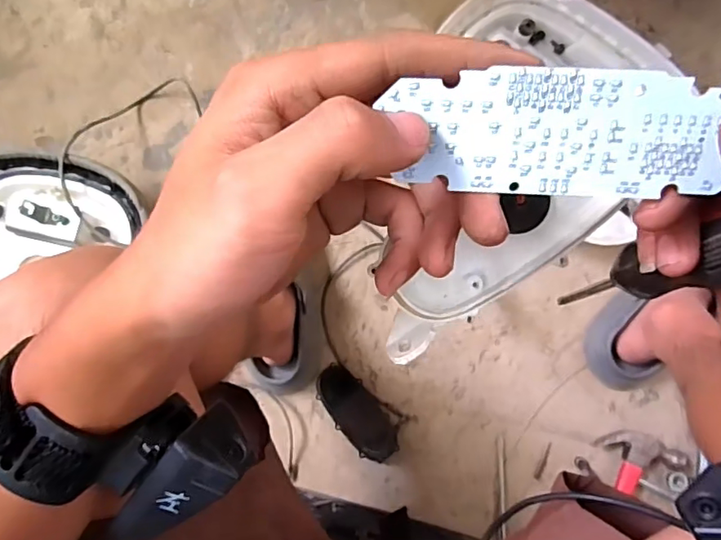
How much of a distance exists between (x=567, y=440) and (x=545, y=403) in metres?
0.05

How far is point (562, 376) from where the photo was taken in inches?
27.35

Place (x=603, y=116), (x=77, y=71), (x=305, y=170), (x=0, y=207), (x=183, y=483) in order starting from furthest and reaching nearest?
(x=77, y=71)
(x=0, y=207)
(x=183, y=483)
(x=603, y=116)
(x=305, y=170)

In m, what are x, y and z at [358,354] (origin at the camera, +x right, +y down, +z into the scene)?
(-0.005, 0.108, 0.699)

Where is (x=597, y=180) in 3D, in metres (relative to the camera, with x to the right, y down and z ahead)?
(0.071, -0.027, 0.168)

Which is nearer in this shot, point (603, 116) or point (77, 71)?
point (603, 116)

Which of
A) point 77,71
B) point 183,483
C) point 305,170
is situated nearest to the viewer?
point 305,170

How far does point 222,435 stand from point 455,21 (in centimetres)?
66.0

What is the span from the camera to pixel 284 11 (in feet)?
2.42

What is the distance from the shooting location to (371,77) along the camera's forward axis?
0.16 meters

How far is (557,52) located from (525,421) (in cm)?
47.8

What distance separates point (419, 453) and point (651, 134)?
0.59 metres

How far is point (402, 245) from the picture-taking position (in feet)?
0.63

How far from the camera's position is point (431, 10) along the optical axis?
0.73 metres

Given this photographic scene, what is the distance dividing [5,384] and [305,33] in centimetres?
66.1

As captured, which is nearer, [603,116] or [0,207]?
[603,116]

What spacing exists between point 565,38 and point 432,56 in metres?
0.65

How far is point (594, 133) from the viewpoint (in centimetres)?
16.1

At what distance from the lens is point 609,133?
161mm

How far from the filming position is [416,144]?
5.87 inches

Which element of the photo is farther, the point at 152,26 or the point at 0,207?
the point at 152,26

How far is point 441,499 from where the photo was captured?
685mm

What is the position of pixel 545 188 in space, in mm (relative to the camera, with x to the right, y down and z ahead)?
(57, -26, 169)
